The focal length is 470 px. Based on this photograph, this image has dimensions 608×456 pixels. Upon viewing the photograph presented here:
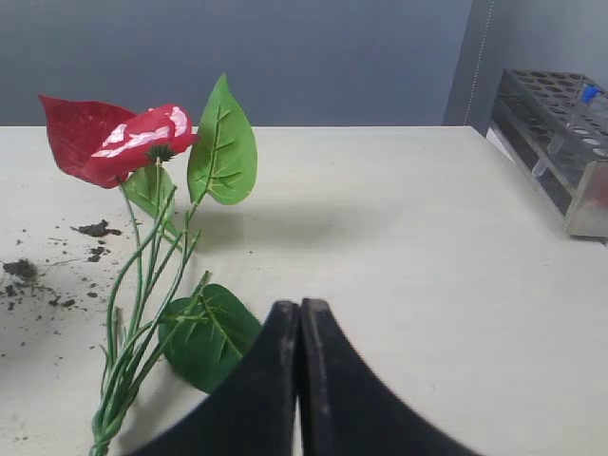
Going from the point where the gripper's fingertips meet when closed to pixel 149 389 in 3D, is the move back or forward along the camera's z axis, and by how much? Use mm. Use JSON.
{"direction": "forward", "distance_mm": 190}

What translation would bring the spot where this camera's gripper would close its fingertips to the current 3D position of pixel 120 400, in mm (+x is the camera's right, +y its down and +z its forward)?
(-108, 83, 163)

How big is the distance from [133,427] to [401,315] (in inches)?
8.26

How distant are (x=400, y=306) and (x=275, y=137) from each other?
1.138 ft

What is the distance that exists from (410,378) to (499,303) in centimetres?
12.0

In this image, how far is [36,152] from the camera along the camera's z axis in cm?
58.6

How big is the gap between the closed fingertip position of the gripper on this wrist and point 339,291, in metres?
0.283

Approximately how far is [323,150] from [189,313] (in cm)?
35.7

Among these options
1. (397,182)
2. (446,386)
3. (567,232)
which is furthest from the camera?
(397,182)

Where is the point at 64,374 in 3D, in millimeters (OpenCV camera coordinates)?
(-159, 112, 317)

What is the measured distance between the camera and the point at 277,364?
0.084 meters

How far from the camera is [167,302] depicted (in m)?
0.337

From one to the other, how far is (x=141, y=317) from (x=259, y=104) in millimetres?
660

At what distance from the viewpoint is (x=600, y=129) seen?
1.623ft

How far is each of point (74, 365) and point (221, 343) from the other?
0.332 ft

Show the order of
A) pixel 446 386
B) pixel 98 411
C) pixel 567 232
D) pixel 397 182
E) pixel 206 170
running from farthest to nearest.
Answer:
pixel 397 182 > pixel 567 232 > pixel 206 170 > pixel 446 386 > pixel 98 411

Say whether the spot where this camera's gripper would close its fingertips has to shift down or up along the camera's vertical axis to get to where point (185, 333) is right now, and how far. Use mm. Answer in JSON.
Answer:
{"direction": "down", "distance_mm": 55}

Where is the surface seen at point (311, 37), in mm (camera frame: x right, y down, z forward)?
(17, -325, 895)

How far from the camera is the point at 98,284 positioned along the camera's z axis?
0.392 m

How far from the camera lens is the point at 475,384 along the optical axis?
0.327m

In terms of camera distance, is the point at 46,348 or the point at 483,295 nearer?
the point at 46,348

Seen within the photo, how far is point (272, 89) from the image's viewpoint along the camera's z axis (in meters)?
0.930

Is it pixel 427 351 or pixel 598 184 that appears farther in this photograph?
pixel 598 184

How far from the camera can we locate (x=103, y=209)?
0.485 m

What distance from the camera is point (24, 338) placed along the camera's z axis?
340 millimetres

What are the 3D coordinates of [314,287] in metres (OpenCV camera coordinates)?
(0.011, 0.068, 0.402)

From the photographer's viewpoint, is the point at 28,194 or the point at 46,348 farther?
the point at 28,194
